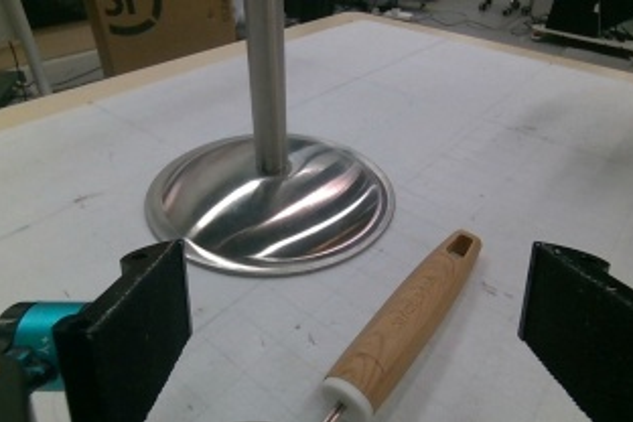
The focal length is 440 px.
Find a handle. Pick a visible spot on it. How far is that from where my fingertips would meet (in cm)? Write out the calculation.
Where the fingertips would meet: pixel (350, 272), depth ≈ 11.4 cm
Handle: pixel (380, 356), depth ≈ 16.0 cm
Ahead = object depth - fingertip depth = 16.0 - 11.4 = 4.6 cm
Right of the fingertips ≈ 1.5 cm
Down from the fingertips ≈ 3.3 cm
Straight-line distance = √(ahead² + right² + down²) = √(4.6² + 1.5² + 3.3²) = 5.9 cm
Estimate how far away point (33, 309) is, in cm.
7.9
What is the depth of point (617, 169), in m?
0.311
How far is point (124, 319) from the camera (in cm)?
7.4
